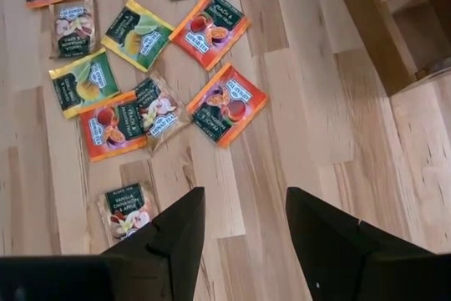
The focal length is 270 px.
Of the yellow-green packet near (137, 37) or the orange-red tea packet near (225, 105), which would a right-moving sweep hit last?
the orange-red tea packet
Slicing the image top to bottom at a point between the pale vanilla-type packet near (128, 208) and the orange-red tea packet near (225, 105), would the orange-red tea packet near (225, 105) be in the right or left half?
right
Going by the picture, should the pale vanilla-type packet near (128, 208) be shifted left or right to make it more off-centre?
left
